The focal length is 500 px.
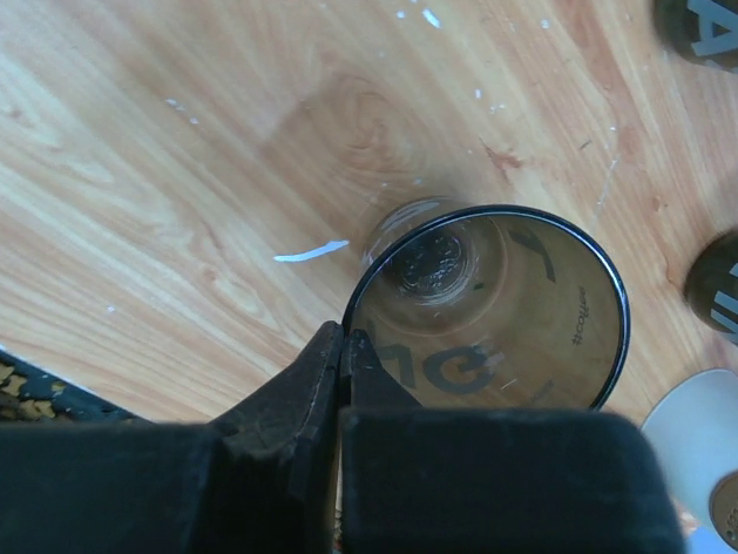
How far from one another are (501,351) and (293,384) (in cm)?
11.5

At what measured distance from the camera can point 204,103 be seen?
182mm

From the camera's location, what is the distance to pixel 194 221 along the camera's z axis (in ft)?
0.65

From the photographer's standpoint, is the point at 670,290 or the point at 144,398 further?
the point at 670,290

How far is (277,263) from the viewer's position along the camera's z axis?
0.722 ft

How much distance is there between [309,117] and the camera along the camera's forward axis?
0.647 feet

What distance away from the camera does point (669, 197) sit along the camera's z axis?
0.950 feet

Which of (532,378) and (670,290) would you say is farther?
(670,290)

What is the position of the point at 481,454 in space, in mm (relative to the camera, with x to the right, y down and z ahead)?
(7, 11, 33)

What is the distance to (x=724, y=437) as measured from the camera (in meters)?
0.35

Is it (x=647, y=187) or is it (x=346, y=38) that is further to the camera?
(x=647, y=187)

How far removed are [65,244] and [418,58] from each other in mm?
155

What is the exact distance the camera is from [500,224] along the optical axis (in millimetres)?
188

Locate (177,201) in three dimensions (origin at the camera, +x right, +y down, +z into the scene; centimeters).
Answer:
(-7.4, -2.9, 19.3)

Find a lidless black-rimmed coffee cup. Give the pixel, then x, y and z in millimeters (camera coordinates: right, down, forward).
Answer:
(493, 305), at (50, 11, 202)

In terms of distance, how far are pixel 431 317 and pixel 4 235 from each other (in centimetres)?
16.2

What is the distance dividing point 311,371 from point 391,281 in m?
0.11

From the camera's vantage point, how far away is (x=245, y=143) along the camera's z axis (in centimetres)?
19.3
